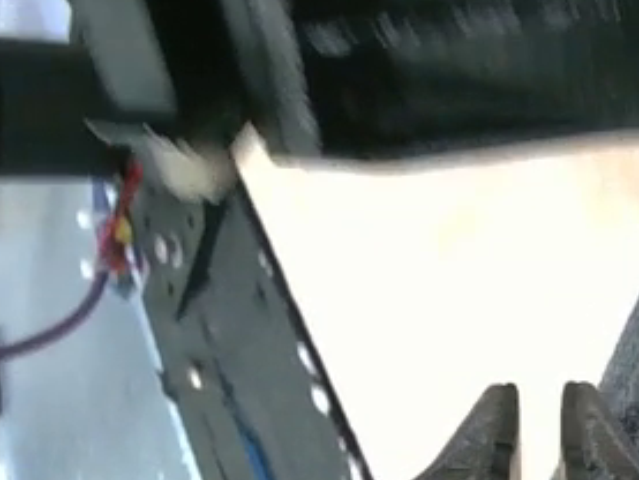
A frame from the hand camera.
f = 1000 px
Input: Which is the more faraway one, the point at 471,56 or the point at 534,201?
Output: point at 534,201
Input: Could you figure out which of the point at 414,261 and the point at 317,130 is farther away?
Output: point at 414,261
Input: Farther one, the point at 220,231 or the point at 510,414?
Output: point at 220,231
